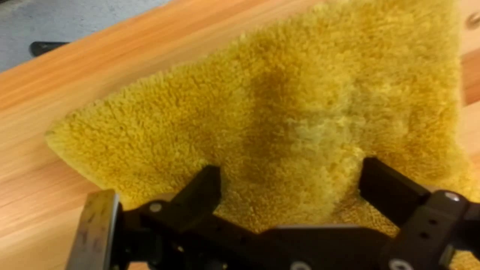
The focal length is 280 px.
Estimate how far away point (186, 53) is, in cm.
13.3
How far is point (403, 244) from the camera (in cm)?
7.8
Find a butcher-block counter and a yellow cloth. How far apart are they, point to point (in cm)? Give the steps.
Butcher-block counter: at (150, 45), depth ≈ 13.1 cm
Yellow cloth: at (269, 123), depth ≈ 13.9 cm
Gap across the image ≈ 6.9 cm
Depth gap = 13.9 - 13.1 = 0.8 cm
Total distance = √(gap across the image² + depth gap²) = √(6.9² + 0.8²) = 6.9 cm
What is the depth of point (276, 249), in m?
0.07
